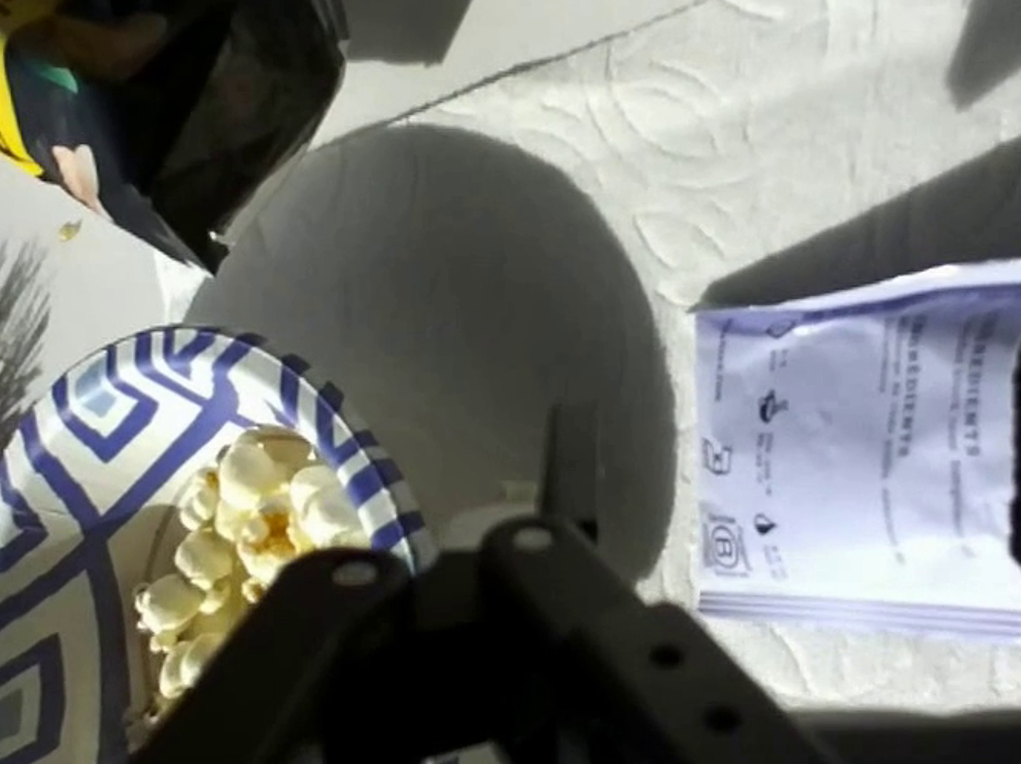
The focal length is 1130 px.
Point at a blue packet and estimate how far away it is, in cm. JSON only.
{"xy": [868, 465], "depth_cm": 17.5}
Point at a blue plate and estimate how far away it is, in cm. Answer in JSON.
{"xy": [56, 542], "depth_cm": 28.8}
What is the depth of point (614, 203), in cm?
24.9
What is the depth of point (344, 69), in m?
0.269
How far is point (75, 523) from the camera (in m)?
0.289
